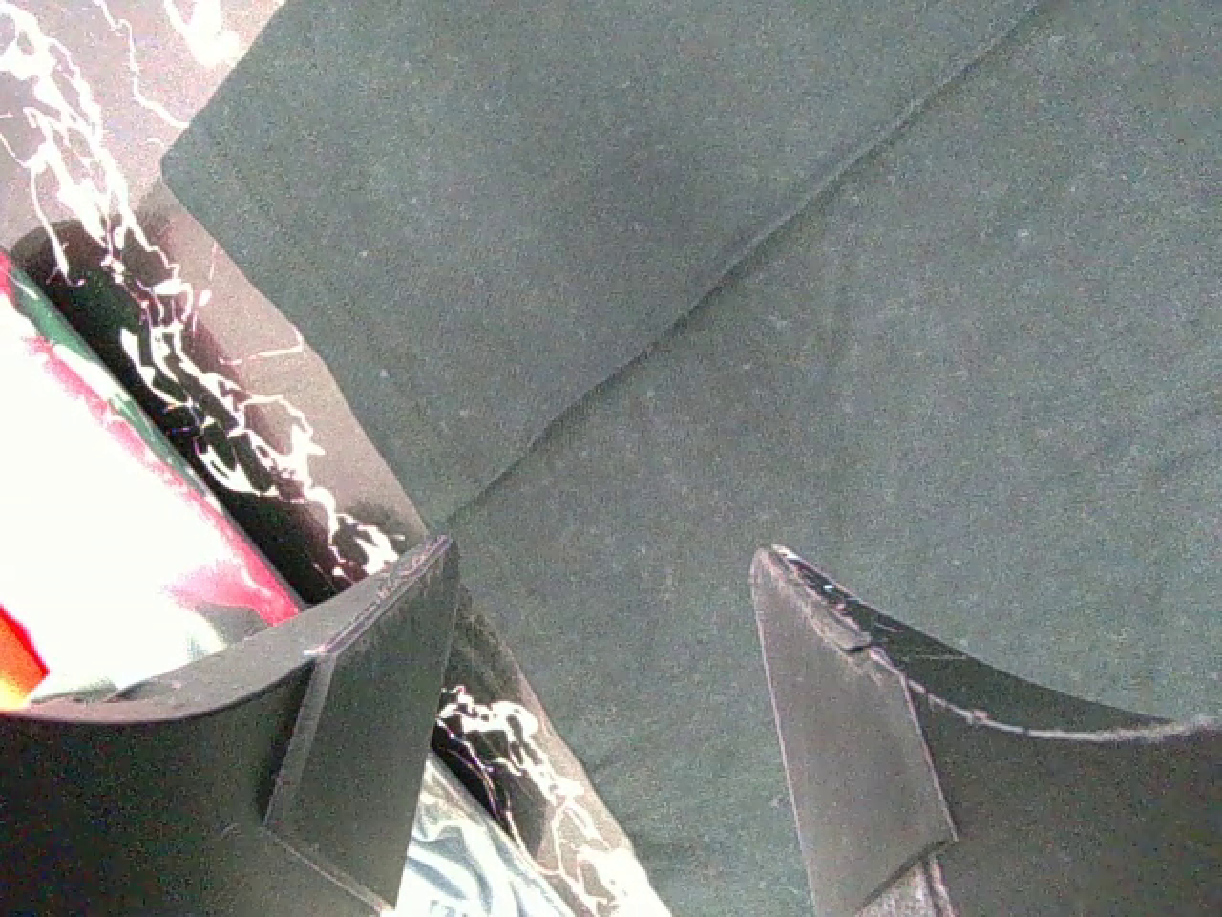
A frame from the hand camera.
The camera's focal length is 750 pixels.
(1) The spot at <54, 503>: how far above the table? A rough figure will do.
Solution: Its height is 4 cm.
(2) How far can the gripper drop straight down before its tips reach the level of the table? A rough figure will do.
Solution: I'd estimate 8 cm.
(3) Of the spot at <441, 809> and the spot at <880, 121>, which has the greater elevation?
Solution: The spot at <441, 809> is higher.
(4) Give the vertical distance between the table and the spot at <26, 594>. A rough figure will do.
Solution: It's 5 cm up.
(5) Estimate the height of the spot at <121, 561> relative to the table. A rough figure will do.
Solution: It's 4 cm up.
